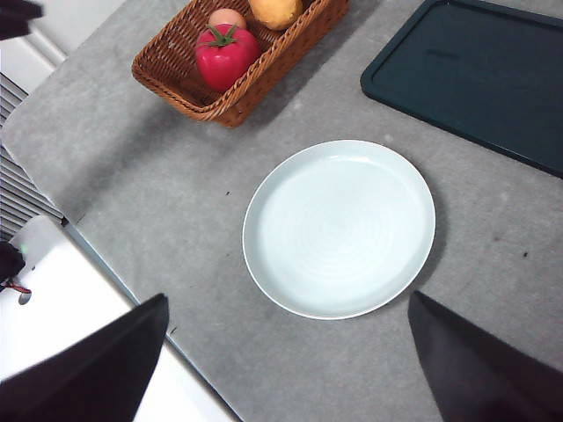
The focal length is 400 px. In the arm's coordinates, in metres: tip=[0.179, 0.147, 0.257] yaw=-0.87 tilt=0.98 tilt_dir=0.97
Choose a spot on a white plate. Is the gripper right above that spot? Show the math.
White plate: pixel (339, 229)
Going straight down, the gripper lands at: (396, 397)
Offset right in the picture ≈ -0.033 m
Offset up in the picture ≈ 0.149 m
Picture right, in the arm's axes = (cos(yaw), sin(yaw)) = (cos(-0.87), sin(-0.87)) = (0.645, -0.764)
Picture up, in the arm's axes = (-sin(yaw), cos(yaw)) = (0.764, 0.645)
Move = offset right × picture right + offset up × picture up = -0.033 × (0.645, -0.764) + 0.149 × (0.764, 0.645) = (0.093, 0.121) m
New position = tip + move = (0.179, 0.147) + (0.093, 0.121) = (0.272, 0.268) m
Distance to move = √(0.093² + 0.121²) = 0.153 m
Lined up (within 0.02 m)? 0.153 ≥ 0.02, so no
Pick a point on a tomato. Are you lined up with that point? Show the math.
Tomato: pixel (225, 54)
Going straight down, the gripper lands at: (396, 397)
Offset right in the picture ≈ -0.135 m
Offset up in the picture ≈ 0.358 m
Picture right, in the arm's axes = (cos(yaw), sin(yaw)) = (cos(-0.87), sin(-0.87)) = (0.645, -0.764)
Picture up, in the arm's axes = (-sin(yaw), cos(yaw)) = (0.764, 0.645)
Move = offset right × picture right + offset up × picture up = -0.135 × (0.645, -0.764) + 0.358 × (0.764, 0.645) = (0.186, 0.334) m
New position = tip + move = (0.179, 0.147) + (0.186, 0.334) = (0.365, 0.481) m
Distance to move = √(0.186² + 0.334²) = 0.382 m
Lined up (within 0.02 m)? 0.382 ≥ 0.02, so no
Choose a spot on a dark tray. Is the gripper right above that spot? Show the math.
Dark tray: pixel (479, 76)
Going straight down, the gripper lands at: (396, 397)
Offset right in the picture ≈ 0.126 m
Offset up in the picture ≈ 0.295 m
Picture right, in the arm's axes = (cos(yaw), sin(yaw)) = (cos(-0.87), sin(-0.87)) = (0.645, -0.764)
Picture up, in the arm's axes = (-sin(yaw), cos(yaw)) = (0.764, 0.645)
Move = offset right × picture right + offset up × picture up = 0.126 × (0.645, -0.764) + 0.295 × (0.764, 0.645) = (0.307, 0.094) m
New position = tip + move = (0.179, 0.147) + (0.307, 0.094) = (0.486, 0.241) m
Distance to move = √(0.307² + 0.094²) = 0.321 m
Lined up (within 0.02 m)? 0.321 ≥ 0.02, so no
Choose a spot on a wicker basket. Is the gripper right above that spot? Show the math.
Wicker basket: pixel (264, 66)
Going straight down, the gripper lands at: (396, 397)
Offset right in the picture ≈ -0.089 m
Offset up in the picture ≈ 0.330 m
Picture right, in the arm's axes = (cos(yaw), sin(yaw)) = (cos(-0.87), sin(-0.87)) = (0.645, -0.764)
Picture up, in the arm's axes = (-sin(yaw), cos(yaw)) = (0.764, 0.645)
Move = offset right × picture right + offset up × picture up = -0.089 × (0.645, -0.764) + 0.330 × (0.764, 0.645) = (0.195, 0.281) m
New position = tip + move = (0.179, 0.147) + (0.195, 0.281) = (0.374, 0.428) m
Distance to move = √(0.195² + 0.281²) = 0.342 m
Lined up (within 0.02 m)? 0.342 ≥ 0.02, so no
